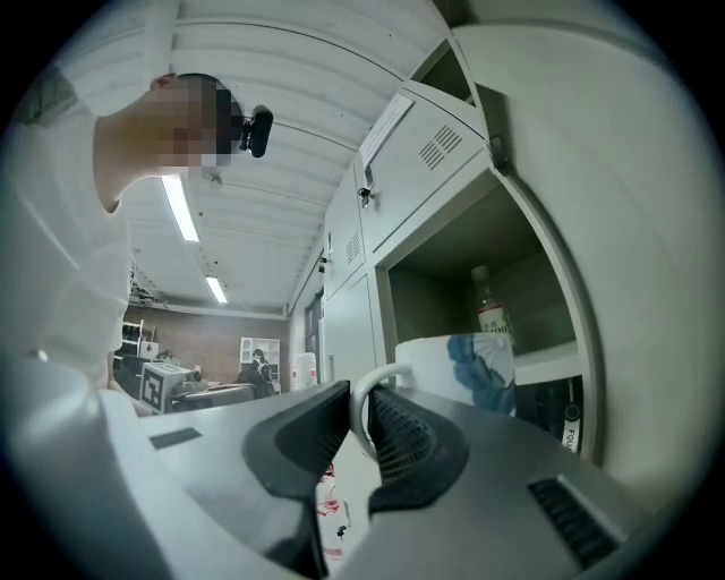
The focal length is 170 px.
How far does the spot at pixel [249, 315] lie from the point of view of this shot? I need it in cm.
approximately 403.7 centimetres
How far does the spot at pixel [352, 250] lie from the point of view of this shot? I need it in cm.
approximately 42.6 centimetres
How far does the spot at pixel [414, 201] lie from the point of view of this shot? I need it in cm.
approximately 24.5 centimetres
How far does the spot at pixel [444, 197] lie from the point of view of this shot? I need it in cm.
approximately 19.5 centimetres
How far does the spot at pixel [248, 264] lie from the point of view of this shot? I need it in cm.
approximately 270.7 centimetres
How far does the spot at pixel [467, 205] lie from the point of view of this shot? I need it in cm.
approximately 18.7 centimetres
